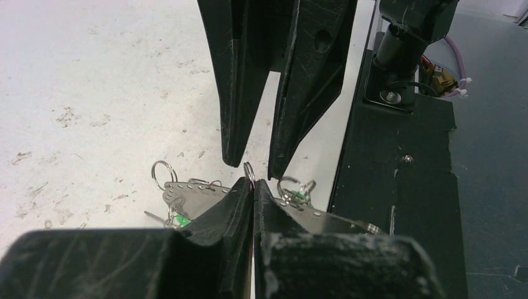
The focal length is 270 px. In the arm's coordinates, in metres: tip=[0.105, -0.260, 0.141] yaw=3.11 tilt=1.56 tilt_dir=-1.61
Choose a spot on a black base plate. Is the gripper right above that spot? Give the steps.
Black base plate: at (398, 206)
Going straight down, the gripper lands at: (250, 258)
Gap right in the image ≈ 0.158 m
Gap up in the image ≈ 0.057 m
Image right, in the arm's axes = (cos(yaw), sin(yaw)) = (cos(3.11), sin(3.11)) = (-1.000, 0.032)
Image up, in the arm's axes = (-sin(yaw), cos(yaw)) = (-0.032, -1.000)
Move = gap right * image right + gap up * image up = 0.158 * (-1.000, 0.032) + 0.057 * (-0.032, -1.000) = (-0.160, -0.052) m
Target = tip + move = (0.105, -0.260) + (-0.160, -0.052) = (-0.055, -0.312) m
Length of the move = sqrt((-0.160)^2 + (-0.052)^2) = 0.168 m
Lined up (within 0.02 m)? 0.168 >= 0.02, so no
